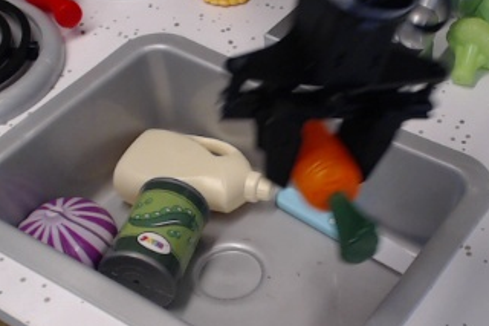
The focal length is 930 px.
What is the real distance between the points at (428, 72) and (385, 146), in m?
0.04
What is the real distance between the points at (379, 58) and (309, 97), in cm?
4.0
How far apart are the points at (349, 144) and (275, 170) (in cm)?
4.3
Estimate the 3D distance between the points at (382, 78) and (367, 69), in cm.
1.4
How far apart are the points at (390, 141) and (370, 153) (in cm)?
1.1
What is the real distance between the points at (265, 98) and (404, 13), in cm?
7.6
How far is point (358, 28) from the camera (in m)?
0.37
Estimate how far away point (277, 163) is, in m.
0.42
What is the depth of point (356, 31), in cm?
37.5
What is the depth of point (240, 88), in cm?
39.4
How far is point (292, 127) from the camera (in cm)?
40.4
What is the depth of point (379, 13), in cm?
35.9
